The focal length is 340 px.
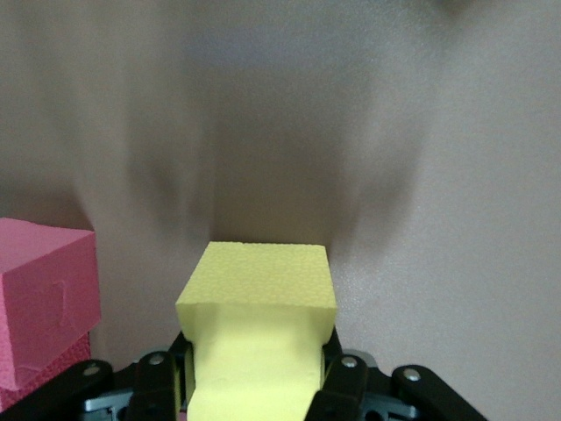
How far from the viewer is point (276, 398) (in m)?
0.133

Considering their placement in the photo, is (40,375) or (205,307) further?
(40,375)

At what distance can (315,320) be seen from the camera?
0.405 feet

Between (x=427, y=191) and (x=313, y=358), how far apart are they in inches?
3.72

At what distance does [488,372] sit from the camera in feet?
0.603

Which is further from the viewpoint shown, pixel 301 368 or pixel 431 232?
pixel 431 232

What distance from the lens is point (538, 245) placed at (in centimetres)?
16.3

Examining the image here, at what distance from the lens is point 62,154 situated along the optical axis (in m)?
0.185

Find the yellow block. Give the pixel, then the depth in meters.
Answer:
(257, 294), 0.128 meters

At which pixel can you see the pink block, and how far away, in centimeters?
[44, 298], 16.4 centimeters

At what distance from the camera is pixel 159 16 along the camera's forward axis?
0.523ft

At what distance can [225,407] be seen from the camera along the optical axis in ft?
0.441

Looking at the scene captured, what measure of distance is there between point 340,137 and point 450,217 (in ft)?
0.218

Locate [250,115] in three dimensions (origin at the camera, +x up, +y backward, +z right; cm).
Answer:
(4.8, -16.6, -1.6)

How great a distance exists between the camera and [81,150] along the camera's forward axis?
0.183m

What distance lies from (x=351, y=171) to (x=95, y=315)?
172 mm

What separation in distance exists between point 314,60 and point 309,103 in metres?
0.019

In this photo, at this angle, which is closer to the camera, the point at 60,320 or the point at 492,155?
the point at 492,155

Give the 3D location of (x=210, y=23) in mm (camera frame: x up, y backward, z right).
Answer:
(89, -157, -34)
